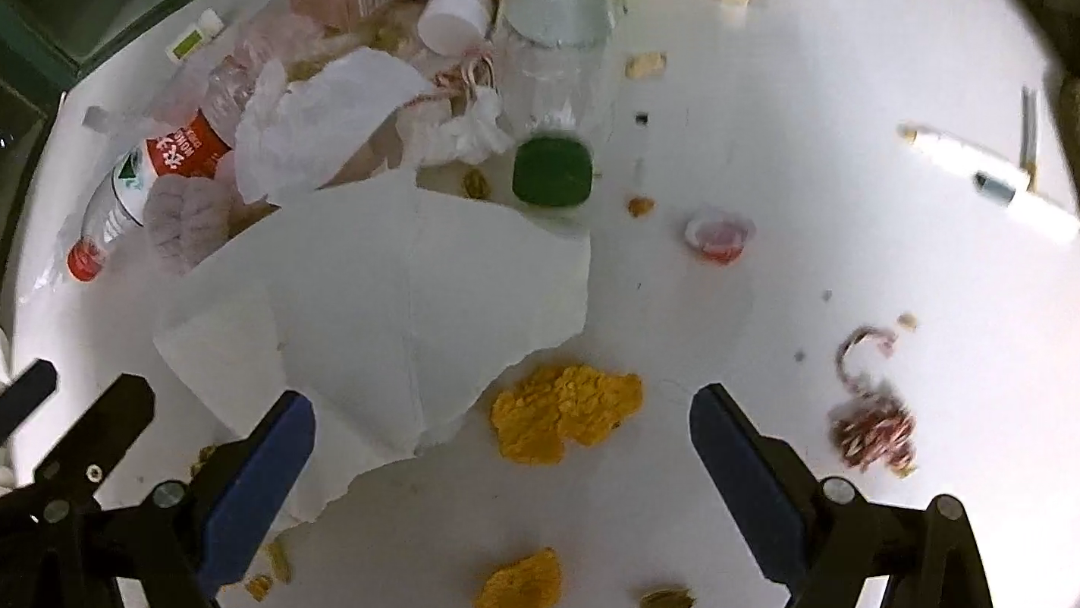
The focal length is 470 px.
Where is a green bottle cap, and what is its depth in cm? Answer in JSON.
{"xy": [552, 173], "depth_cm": 18.5}
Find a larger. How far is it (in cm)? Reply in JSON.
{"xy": [562, 412], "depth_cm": 18.3}
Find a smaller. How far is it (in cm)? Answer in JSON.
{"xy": [520, 587], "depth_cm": 16.3}
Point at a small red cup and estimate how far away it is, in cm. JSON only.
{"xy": [717, 234], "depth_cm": 19.2}
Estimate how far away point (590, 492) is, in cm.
17.1
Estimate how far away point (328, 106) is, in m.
0.201
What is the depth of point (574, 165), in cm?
18.2
